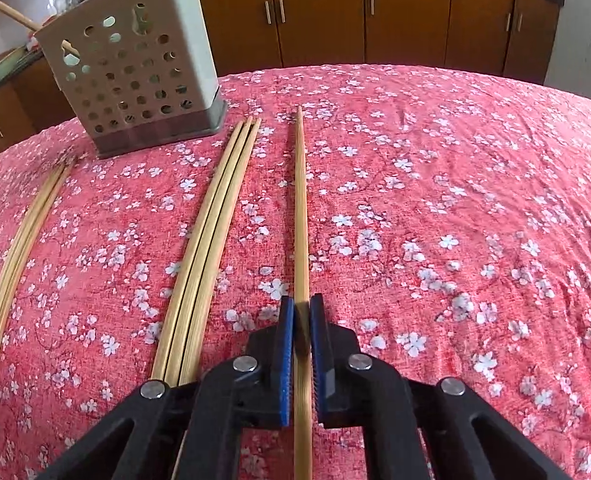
Of the spot at (459, 211) and the spot at (130, 121), the more distant from the viewpoint is the spot at (130, 121).
Out of the spot at (319, 152) and the spot at (307, 90), closest to the camera is the spot at (319, 152).
Comparing how far the spot at (471, 169) and the spot at (538, 339) are from the camera, the farther is the spot at (471, 169).
